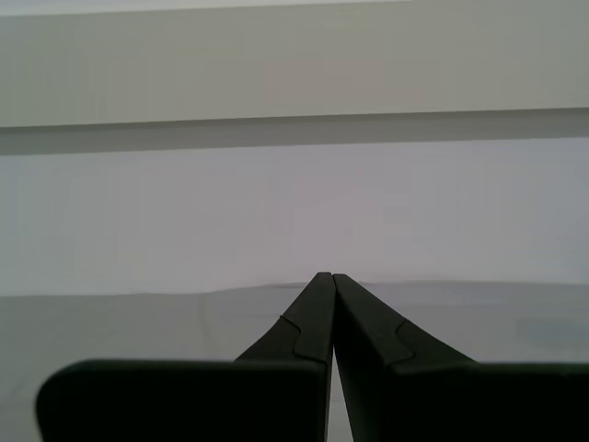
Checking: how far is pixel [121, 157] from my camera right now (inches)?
19.7in
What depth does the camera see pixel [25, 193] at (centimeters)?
52.5cm
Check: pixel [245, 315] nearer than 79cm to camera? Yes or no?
yes
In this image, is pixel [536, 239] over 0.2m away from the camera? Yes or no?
yes
